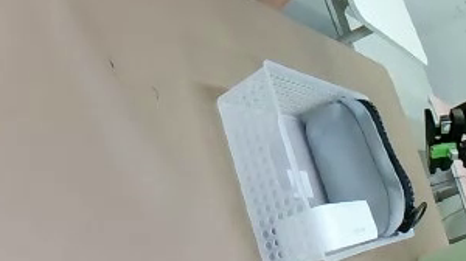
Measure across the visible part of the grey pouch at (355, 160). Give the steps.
Actual span ≈ 18.8 cm
Edge pixels: (326, 104), (393, 234)
Span in the image = √((393 - 326)² + (234 - 104)²) = 146 px
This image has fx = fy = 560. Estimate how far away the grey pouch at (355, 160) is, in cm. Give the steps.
Distance = focal length × actual span / span in the image = 560 × 18.8 / 146 = 72.1 cm
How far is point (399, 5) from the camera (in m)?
2.008
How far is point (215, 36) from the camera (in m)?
0.659
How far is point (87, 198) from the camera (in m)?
0.405
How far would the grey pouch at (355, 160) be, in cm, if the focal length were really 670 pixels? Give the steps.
Distance = focal length × actual span / span in the image = 670 × 18.8 / 146 = 86.3 cm
